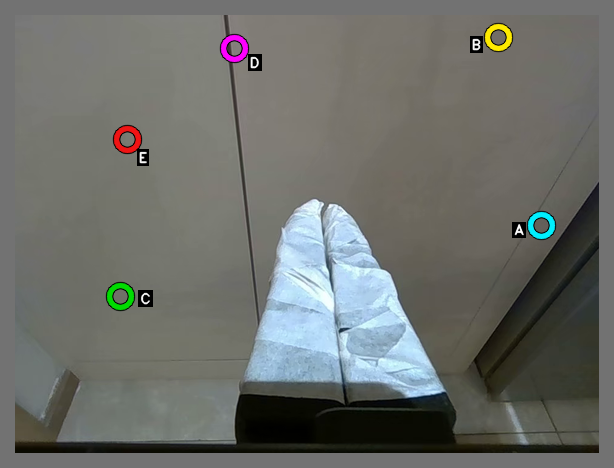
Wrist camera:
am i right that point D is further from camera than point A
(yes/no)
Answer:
no
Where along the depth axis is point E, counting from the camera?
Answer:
about 0.519m
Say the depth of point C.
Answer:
about 0.775m
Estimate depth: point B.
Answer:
about 0.449m
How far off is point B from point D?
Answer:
about 0.295m
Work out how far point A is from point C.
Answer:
about 0.784m
